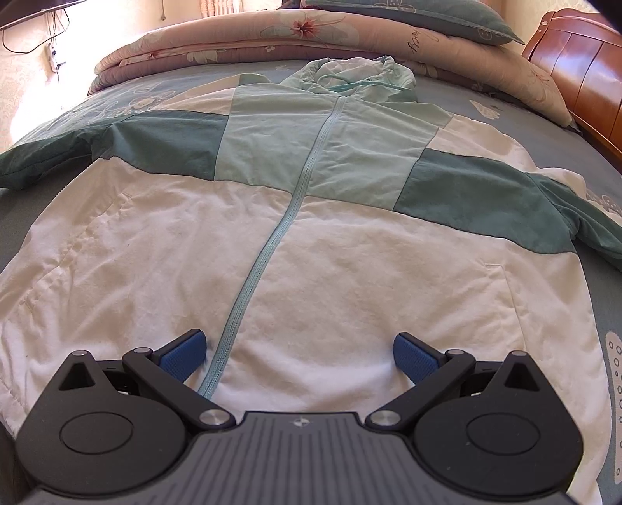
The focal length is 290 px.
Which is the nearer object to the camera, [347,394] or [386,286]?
[347,394]

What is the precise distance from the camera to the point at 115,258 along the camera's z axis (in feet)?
0.61

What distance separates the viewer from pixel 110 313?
158 millimetres

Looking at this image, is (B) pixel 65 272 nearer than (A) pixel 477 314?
No

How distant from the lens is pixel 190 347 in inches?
4.58

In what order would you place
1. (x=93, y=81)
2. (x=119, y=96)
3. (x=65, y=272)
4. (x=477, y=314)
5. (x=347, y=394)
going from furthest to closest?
(x=93, y=81), (x=119, y=96), (x=65, y=272), (x=477, y=314), (x=347, y=394)

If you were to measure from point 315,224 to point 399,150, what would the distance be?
14.9 cm

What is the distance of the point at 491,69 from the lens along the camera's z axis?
1.865 ft

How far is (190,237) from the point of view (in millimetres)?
198

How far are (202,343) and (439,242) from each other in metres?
0.17

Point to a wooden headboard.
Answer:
(583,62)

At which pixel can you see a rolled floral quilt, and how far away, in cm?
(271, 42), 73.4 cm

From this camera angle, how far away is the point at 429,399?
0.06m

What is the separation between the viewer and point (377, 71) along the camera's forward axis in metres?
0.45

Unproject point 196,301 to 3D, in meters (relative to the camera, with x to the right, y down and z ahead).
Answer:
(-0.060, 0.019, 0.162)

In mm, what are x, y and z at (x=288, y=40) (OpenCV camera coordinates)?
(-38, -728, 716)

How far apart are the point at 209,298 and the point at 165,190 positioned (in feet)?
0.44

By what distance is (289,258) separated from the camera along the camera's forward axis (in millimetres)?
183

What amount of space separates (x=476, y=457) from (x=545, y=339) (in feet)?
0.52
